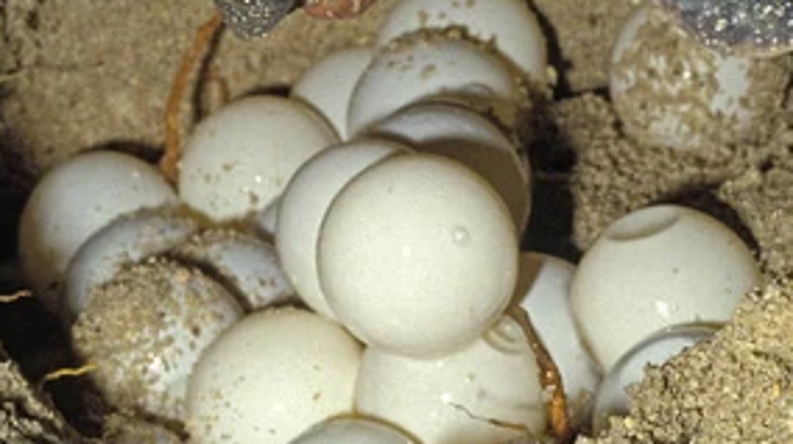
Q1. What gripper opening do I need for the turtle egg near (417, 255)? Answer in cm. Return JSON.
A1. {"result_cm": 4}

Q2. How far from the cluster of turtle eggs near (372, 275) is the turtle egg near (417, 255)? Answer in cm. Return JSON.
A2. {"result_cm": 1}

